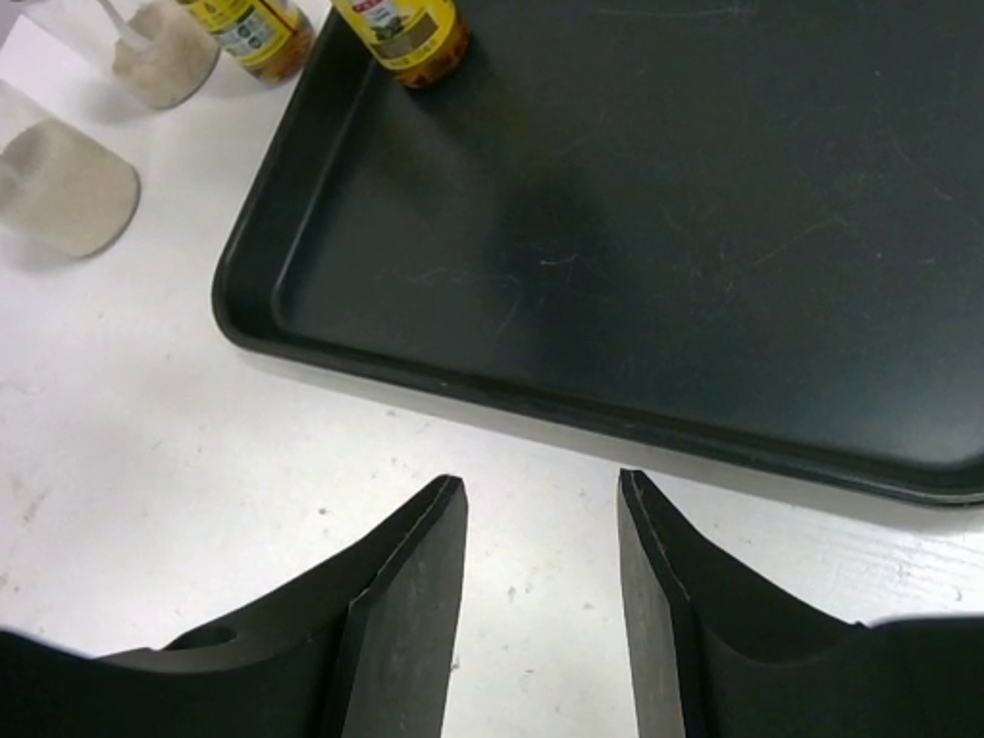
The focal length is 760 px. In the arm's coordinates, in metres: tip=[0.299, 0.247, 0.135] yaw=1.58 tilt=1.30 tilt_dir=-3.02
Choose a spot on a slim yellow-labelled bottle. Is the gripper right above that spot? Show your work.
Slim yellow-labelled bottle: pixel (399, 10)
Where the gripper would land: (687, 577)
Gap right in the picture ≈ -0.094 m
Gap up in the picture ≈ 0.239 m
Picture right, in the arm's axes = (cos(yaw), sin(yaw)) = (cos(1.58), sin(1.58)) = (-0.009, 1.000)
Picture up, in the arm's axes = (-sin(yaw), cos(yaw)) = (-1.000, -0.009)
Move = gap right × picture right + gap up × picture up = -0.094 × (-0.009, 1.000) + 0.239 × (-1.000, -0.009) = (-0.238, -0.096) m
Goal = tip + move = (0.299, 0.247) + (-0.238, -0.096) = (0.061, 0.151) m
Distance to move = √((-0.238)² + (-0.096)²) = 0.257 m
Lined up (within 0.02 m)? 0.257 ≥ 0.02, so no
